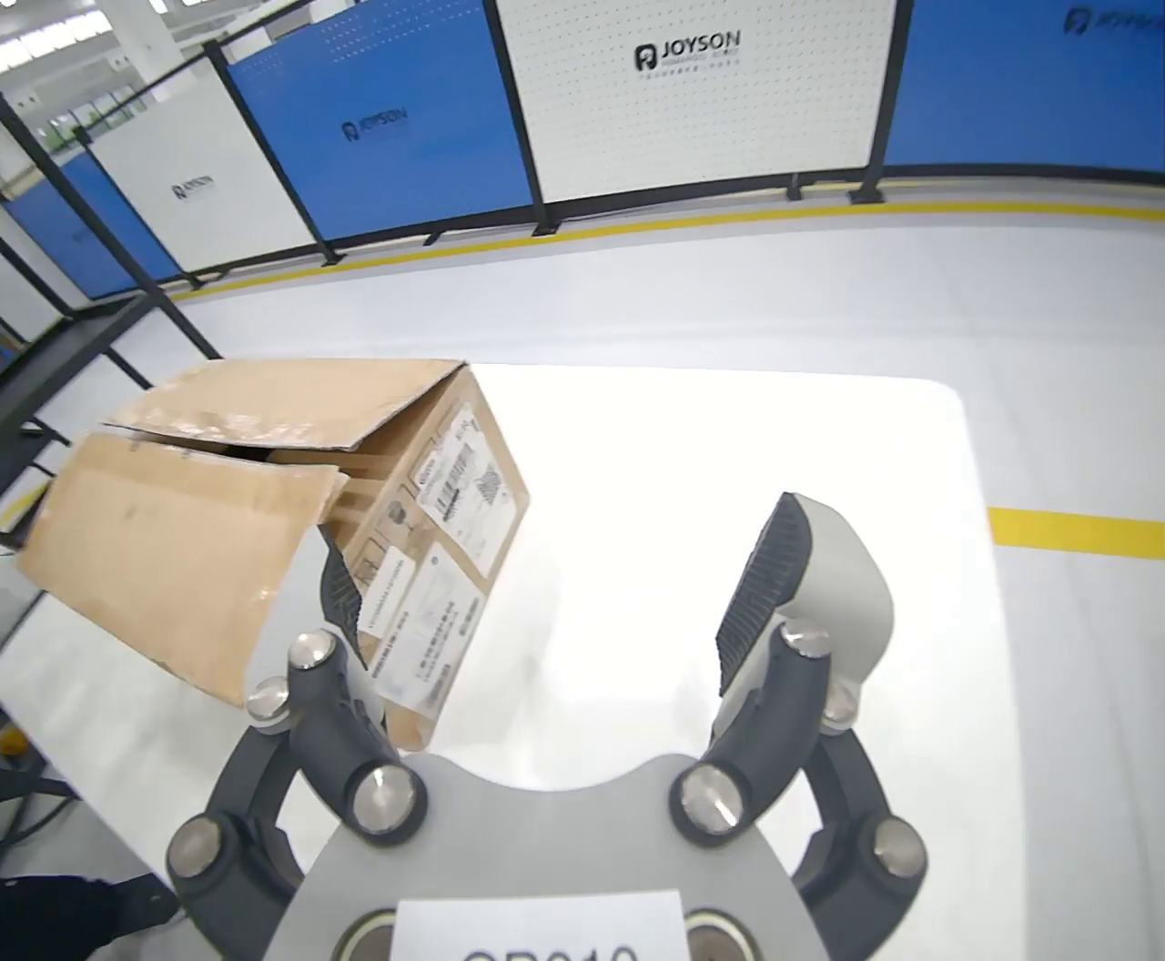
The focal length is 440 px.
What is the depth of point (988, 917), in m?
0.190
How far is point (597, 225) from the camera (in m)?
2.136
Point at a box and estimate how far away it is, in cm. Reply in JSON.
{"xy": [171, 525], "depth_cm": 25.9}
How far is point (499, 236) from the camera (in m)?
2.310
